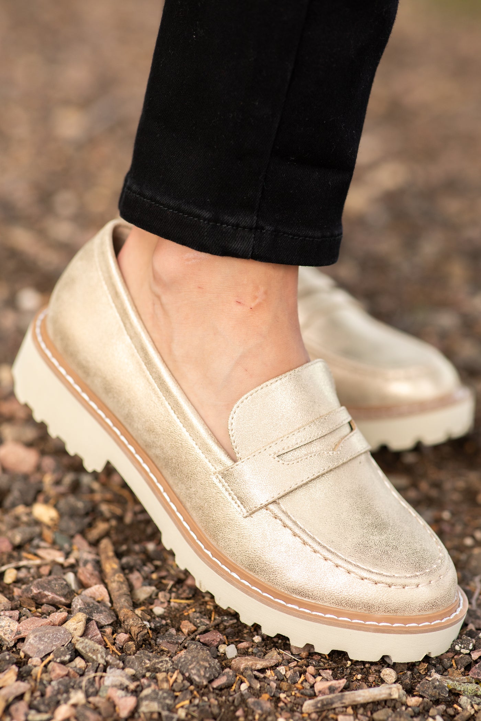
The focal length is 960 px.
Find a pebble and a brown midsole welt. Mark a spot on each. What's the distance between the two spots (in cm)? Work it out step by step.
Pebble: at (49, 591), depth ≈ 46.2 cm
Brown midsole welt: at (223, 560), depth ≈ 45.5 cm
Gap in the image plane ≈ 8.5 cm
Depth gap = 46.2 - 45.5 = 0.7 cm
Distance = √(gap in the image plane² + depth gap²) = √(8.5² + 0.7²) = 8.5 cm
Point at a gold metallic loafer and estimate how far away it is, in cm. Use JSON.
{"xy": [252, 506], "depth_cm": 44.4}
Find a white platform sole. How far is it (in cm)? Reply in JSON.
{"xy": [226, 593], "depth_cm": 45.6}
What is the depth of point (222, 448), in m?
0.46
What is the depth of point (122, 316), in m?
0.49
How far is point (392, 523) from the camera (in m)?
0.45
